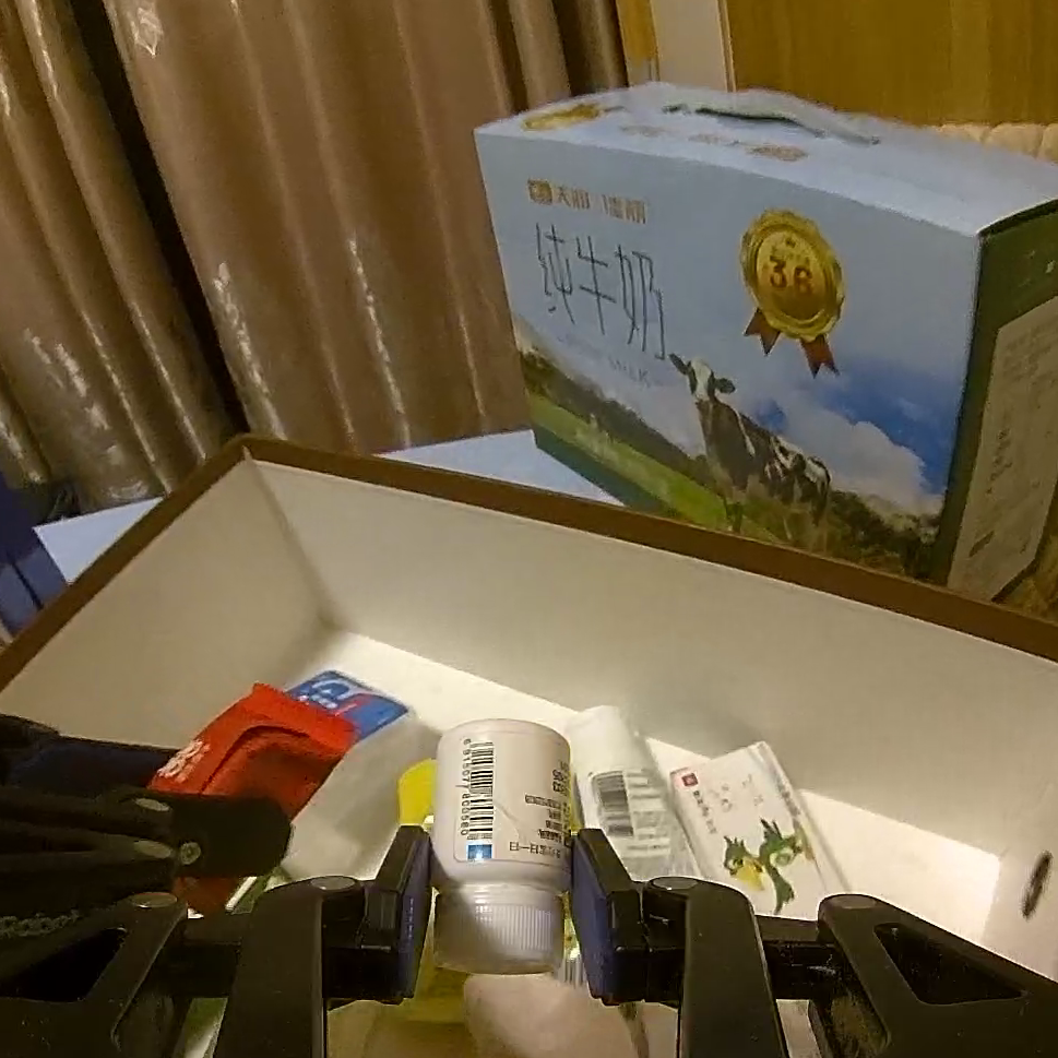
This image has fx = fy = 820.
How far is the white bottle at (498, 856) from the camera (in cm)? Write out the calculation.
Actual size ≈ 4.1 cm
Edge pixels: (491, 974), (508, 720)
Size in pixels = √((508 − 491)² + (974 − 720)²) = 255 px
Depth = focal length × actual size / size in pixels = 820 × 4.1 / 255 = 13.2 cm
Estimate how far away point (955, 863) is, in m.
0.259
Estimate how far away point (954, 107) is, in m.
0.315
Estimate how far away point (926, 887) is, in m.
0.257
